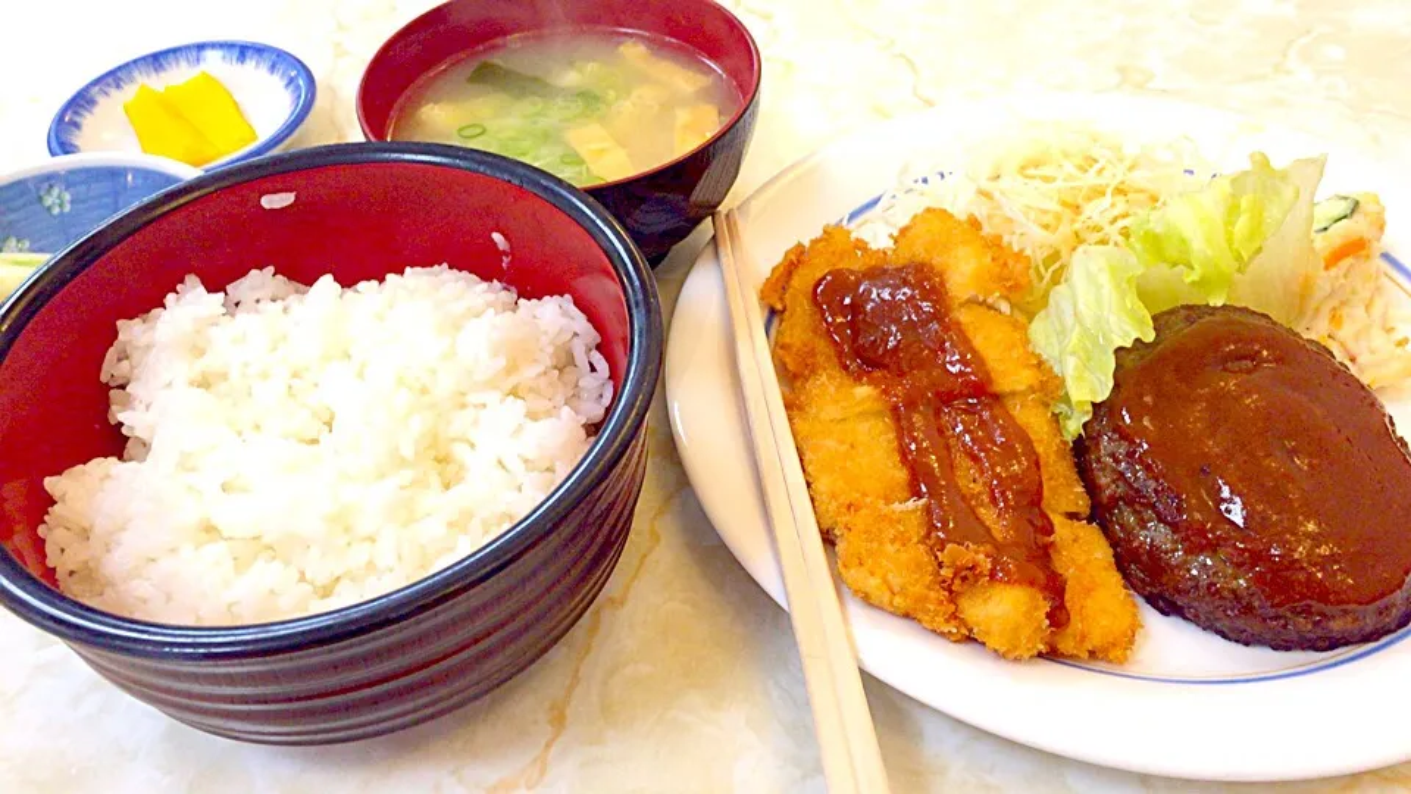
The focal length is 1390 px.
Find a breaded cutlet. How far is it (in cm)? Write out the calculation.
Location: (885, 480)
Edges: (828, 228), (1039, 652)
Size in the image = √((1039 - 828)² + (652 - 228)²) = 474 px
Real size ≈ 11.2 cm
Distance = focal length · real size / size in the image = 1390 · 11.2 / 474 = 32.8 cm
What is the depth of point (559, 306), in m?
0.33
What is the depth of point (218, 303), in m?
0.32
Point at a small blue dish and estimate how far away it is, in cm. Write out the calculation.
Location: (228, 62)
Edges: (55, 115), (313, 80)
Size in the image = √((313 - 55)² + (115 - 80)²) = 260 px
Real size ≈ 9.0 cm
Distance = focal length · real size / size in the image = 1390 · 9.0 / 260 = 48.1 cm
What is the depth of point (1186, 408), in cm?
32.3
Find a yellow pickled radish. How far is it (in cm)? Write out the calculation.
Location: (166, 130)
Edges: (128, 100), (210, 161)
Size in the image = √((210 - 128)² + (161 - 100)²) = 102 px
Real size ≈ 3.3 cm
Distance = focal length · real size / size in the image = 1390 · 3.3 / 102 = 45.0 cm
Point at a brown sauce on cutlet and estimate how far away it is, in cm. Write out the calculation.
Location: (945, 415)
Edges: (857, 271), (1066, 624)
Size in the image = √((1066 - 857)² + (624 - 271)²) = 410 px
Real size ≈ 10.0 cm
Distance = focal length · real size / size in the image = 1390 · 10.0 / 410 = 33.9 cm
